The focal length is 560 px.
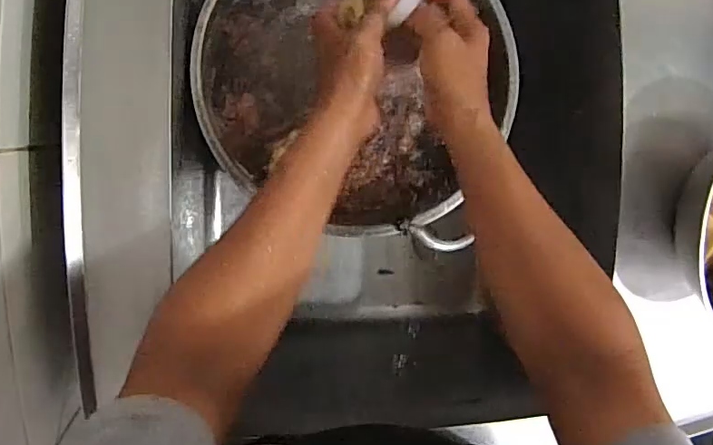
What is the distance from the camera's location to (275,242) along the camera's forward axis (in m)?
0.392

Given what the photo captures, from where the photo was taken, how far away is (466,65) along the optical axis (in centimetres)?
40.3

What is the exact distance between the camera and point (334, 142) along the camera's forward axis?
419 mm

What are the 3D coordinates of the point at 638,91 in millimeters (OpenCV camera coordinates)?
(276, -123, 480)

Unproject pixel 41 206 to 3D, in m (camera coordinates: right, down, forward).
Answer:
(-0.289, -0.014, 0.457)

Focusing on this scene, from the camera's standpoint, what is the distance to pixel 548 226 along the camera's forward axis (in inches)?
14.74

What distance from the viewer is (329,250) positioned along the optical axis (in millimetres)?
757

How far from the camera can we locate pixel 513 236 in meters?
0.373

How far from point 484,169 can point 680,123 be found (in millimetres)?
267

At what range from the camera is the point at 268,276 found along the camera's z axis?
0.388 metres

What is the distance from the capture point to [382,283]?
786 mm

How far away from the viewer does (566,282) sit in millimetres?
351

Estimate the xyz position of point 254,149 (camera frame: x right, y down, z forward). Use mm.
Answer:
(-110, -79, 594)
